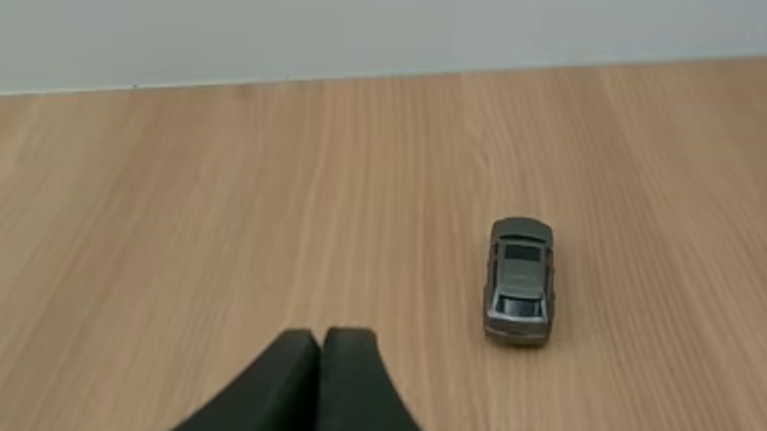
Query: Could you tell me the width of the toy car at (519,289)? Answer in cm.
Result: Looks like 2.4cm.
